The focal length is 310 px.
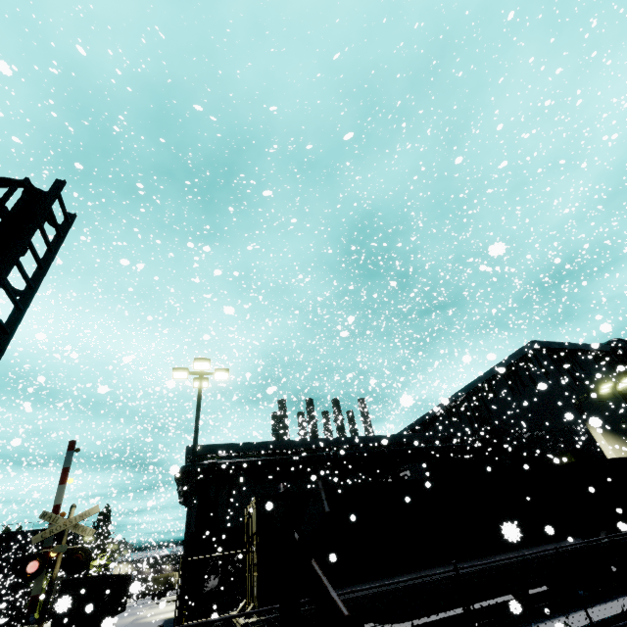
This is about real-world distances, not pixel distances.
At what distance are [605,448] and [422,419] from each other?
68.8ft

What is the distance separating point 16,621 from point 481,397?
72.8 metres

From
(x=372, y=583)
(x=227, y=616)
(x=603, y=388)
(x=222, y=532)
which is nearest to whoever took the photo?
(x=227, y=616)

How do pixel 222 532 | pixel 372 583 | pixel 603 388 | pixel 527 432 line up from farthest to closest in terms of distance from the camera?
pixel 527 432
pixel 603 388
pixel 222 532
pixel 372 583

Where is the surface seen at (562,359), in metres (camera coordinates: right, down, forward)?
(24.54, 4.48, 30.86)

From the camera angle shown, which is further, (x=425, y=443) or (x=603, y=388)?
(x=425, y=443)

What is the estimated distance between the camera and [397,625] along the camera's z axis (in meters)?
12.5

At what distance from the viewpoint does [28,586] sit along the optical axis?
48406mm

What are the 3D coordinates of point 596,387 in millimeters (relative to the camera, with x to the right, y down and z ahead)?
(26878, 7034, 29812)

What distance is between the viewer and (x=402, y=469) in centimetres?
2238

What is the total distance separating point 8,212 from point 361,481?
29.1 metres

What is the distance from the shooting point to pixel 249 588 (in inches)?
374

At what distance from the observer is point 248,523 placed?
10.3 meters

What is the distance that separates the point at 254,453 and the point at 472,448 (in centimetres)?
2158

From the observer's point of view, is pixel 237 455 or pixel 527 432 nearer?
pixel 237 455

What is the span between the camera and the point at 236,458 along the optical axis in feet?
81.5

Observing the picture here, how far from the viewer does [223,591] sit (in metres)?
20.9

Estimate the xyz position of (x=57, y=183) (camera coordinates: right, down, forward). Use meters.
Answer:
(-5.01, -2.54, 6.14)

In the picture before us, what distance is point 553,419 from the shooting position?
28.4 metres

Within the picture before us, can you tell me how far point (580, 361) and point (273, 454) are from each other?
103ft

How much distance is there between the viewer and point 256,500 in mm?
9203

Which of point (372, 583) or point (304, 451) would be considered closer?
point (372, 583)

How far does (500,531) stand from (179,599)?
10.6m
